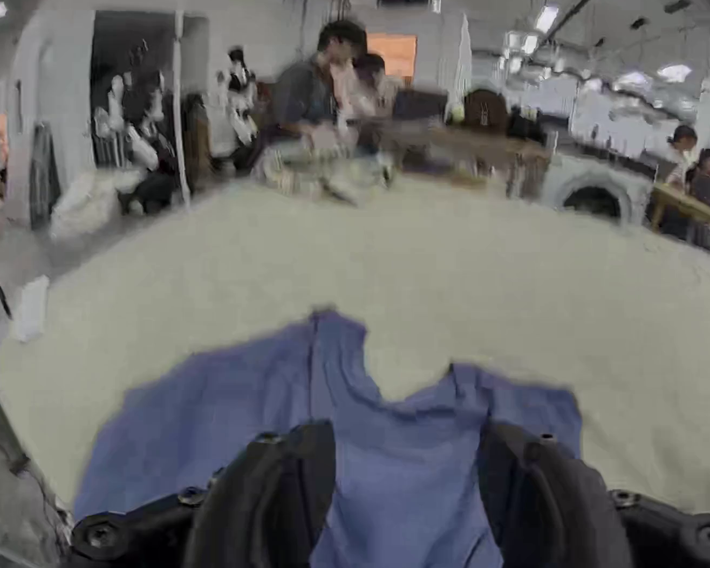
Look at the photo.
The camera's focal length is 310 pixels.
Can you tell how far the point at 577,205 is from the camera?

118.7 cm

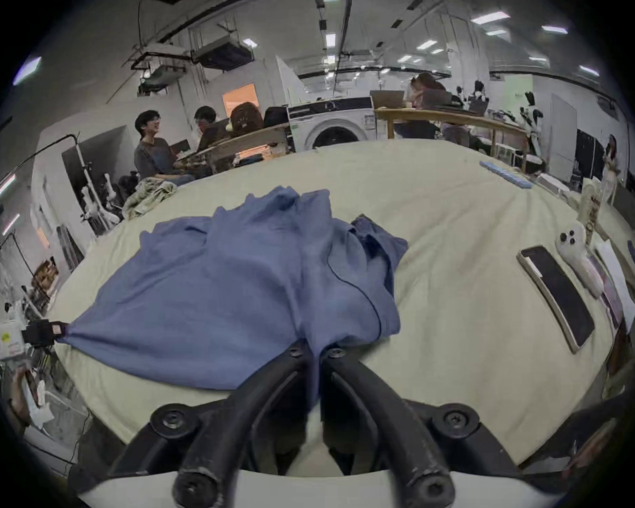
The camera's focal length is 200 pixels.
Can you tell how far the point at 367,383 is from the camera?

6.7 cm

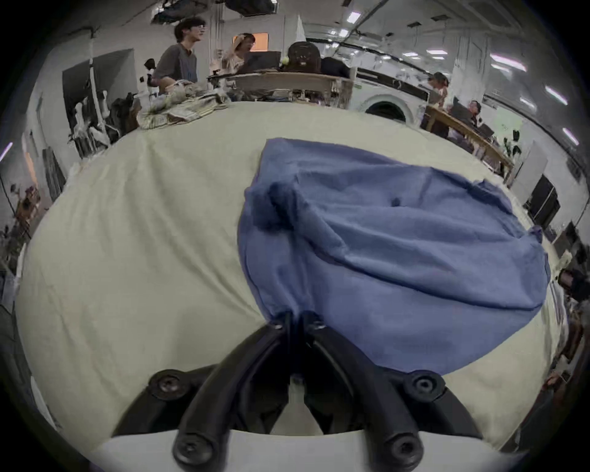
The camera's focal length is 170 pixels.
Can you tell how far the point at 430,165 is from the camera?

28.5 cm

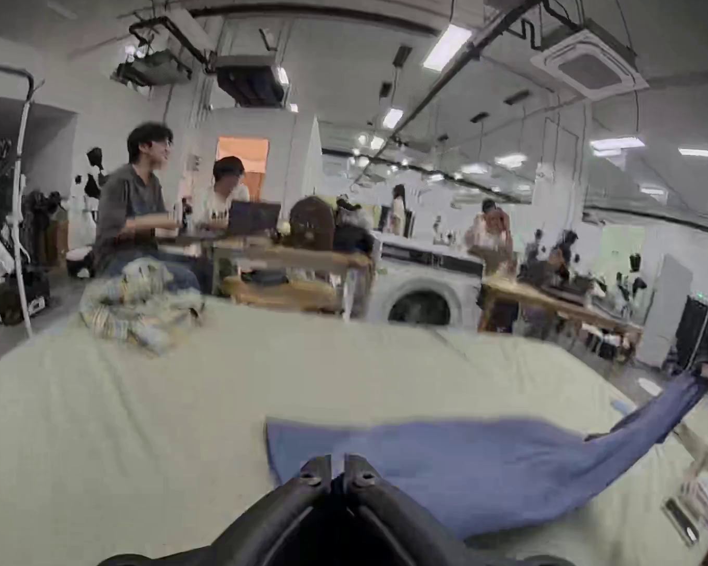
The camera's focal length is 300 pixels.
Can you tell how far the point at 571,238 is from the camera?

372.4 cm

